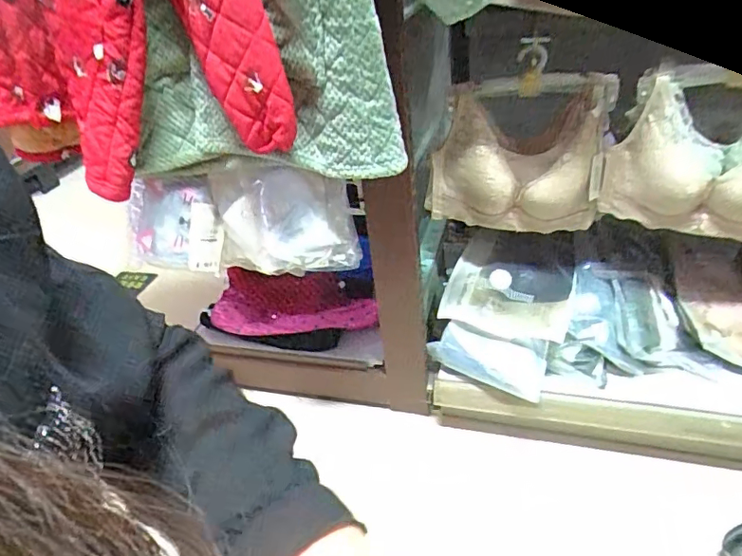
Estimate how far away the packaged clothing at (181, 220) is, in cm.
87.1
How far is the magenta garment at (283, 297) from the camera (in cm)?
116.5
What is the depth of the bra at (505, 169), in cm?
94.4
